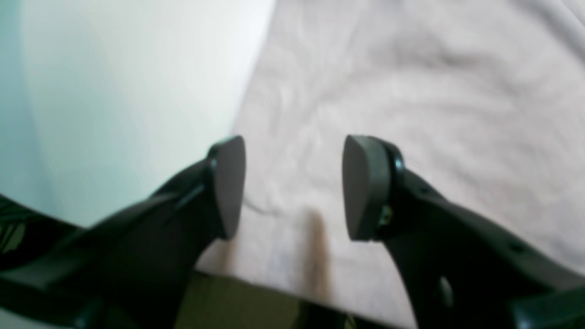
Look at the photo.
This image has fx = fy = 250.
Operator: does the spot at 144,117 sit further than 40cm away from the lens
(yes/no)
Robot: No.
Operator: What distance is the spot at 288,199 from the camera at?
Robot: 16.1cm.
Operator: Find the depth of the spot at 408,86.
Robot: 17.7cm.
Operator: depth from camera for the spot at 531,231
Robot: 16.7cm.
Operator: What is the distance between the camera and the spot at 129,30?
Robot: 17.5cm.
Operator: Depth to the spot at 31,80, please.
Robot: 16.8cm.
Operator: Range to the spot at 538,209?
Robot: 16.9cm.
